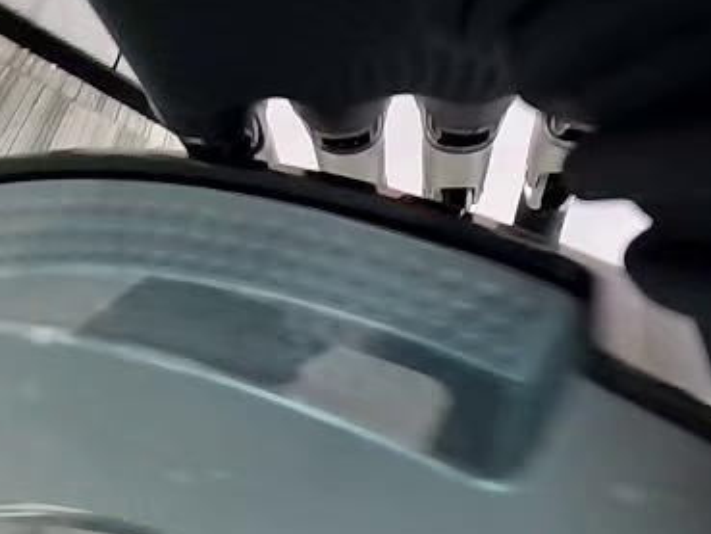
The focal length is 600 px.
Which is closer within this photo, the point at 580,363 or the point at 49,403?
the point at 580,363

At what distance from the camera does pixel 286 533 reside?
0.11m

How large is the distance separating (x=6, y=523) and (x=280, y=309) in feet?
0.30

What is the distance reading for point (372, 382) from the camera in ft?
0.29

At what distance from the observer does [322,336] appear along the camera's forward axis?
9.2 centimetres

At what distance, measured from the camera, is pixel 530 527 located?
0.09m

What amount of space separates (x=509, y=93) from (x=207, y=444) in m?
0.08

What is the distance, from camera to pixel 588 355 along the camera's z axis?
0.250 feet

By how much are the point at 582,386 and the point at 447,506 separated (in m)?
0.03

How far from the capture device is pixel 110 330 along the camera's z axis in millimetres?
102

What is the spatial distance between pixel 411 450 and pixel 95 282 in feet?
0.19

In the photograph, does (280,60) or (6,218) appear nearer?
(280,60)

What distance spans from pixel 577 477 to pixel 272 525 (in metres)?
0.06

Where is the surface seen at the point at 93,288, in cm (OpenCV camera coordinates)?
(-4.3, 0.4, 10.4)

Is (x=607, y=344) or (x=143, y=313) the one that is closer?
(x=607, y=344)

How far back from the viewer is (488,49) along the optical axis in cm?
6.6

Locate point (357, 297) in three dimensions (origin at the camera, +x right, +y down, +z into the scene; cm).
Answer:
(0.0, 0.5, 8.9)

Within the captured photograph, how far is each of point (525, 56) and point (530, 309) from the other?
3.1 centimetres

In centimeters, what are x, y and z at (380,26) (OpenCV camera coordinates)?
(0.3, -2.5, 6.9)

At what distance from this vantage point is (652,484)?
8.0 centimetres

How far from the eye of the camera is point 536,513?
0.288ft
